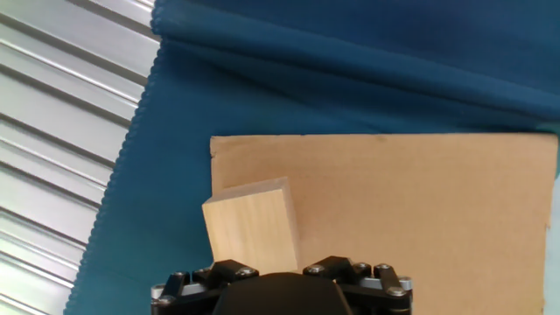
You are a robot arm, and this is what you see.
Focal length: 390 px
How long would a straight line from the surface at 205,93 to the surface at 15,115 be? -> 0.166m.
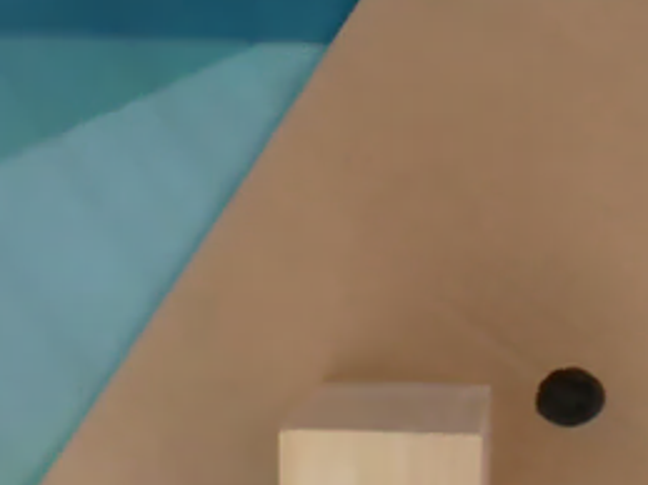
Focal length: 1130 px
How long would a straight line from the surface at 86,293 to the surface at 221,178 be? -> 0.065m.
